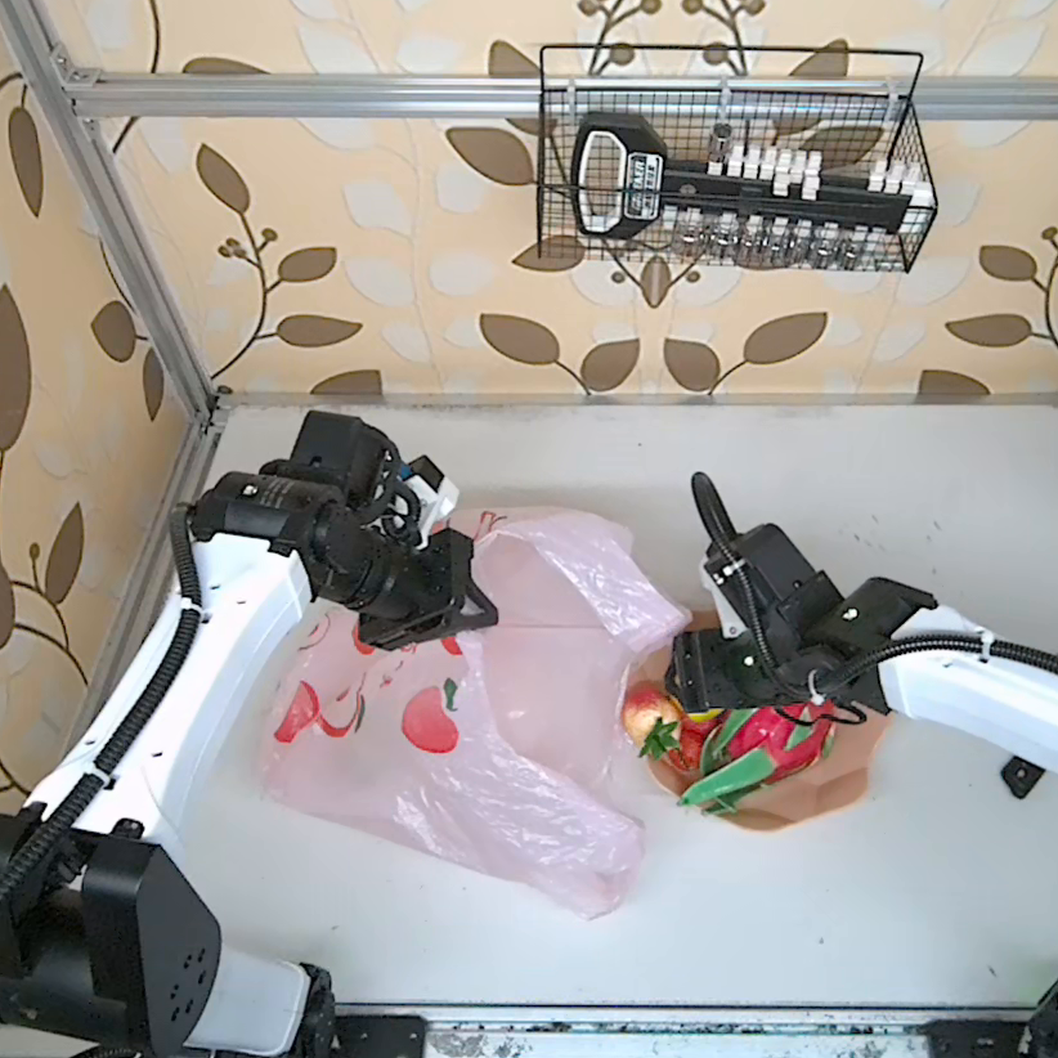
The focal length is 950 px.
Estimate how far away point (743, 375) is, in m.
1.233
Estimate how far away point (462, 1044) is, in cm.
77.1
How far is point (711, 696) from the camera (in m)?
0.765
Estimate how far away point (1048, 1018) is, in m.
0.660
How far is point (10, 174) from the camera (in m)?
0.890
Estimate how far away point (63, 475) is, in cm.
97.9
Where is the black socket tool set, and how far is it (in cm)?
(740, 198), 85.7 cm
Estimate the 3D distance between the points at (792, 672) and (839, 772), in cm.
27.9
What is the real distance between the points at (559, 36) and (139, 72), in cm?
41.4
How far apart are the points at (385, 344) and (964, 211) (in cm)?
70.0
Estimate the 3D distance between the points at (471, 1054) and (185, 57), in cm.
94.4
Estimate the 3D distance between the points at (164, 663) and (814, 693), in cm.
39.1
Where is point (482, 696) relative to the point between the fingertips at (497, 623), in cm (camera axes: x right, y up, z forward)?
-0.7, -5.0, -4.9
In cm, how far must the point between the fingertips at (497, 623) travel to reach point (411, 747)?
11.9
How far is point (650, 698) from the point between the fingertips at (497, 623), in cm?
16.4
